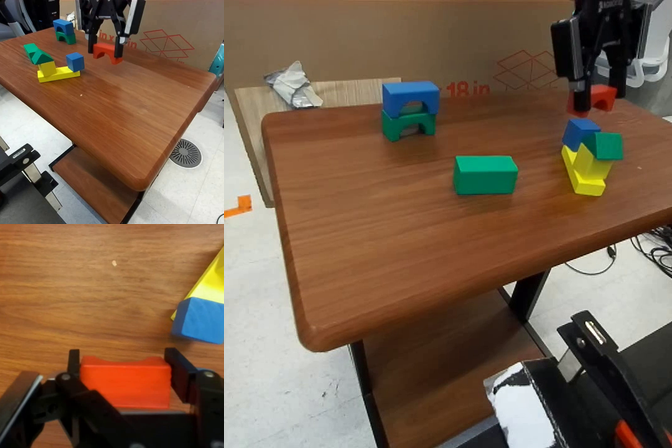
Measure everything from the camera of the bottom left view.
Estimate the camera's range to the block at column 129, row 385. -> The block at column 129, row 385 sits about 6.1 in away.
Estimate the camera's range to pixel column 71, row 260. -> Pixel column 71, row 260 sits about 8.5 in away.
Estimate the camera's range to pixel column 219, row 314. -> Pixel column 219, row 314 sits about 6.8 in away.
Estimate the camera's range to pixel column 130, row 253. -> Pixel column 130, row 253 sits about 8.6 in away.
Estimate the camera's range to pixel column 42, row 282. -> Pixel column 42, row 282 sits about 8.5 in away.
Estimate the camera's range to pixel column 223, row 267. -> Pixel column 223, row 267 sits about 7.5 in away.
